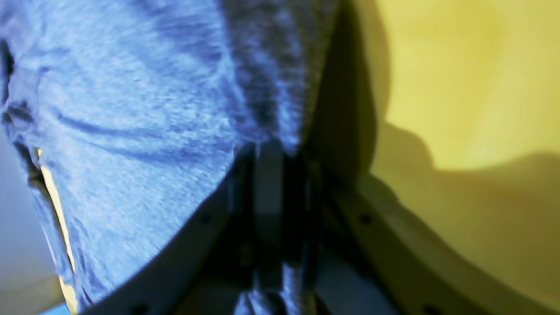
Tell me whether the point at (46, 300) is closer to the camera than the point at (486, 109). True or false? Answer: false
Could you estimate how far the point at (458, 63) is from the camera? Answer: roughly 8.0 centimeters
Does the point at (36, 270) appear closer to the camera than the point at (466, 50) in this picture? True or false? Answer: false
Need depth of the point at (482, 35) from the camera. Answer: roughly 7.5 centimeters
If you stretched a string from the point at (486, 109) straight to the point at (458, 63), how long would it be? Answer: roughly 1.2 centimeters
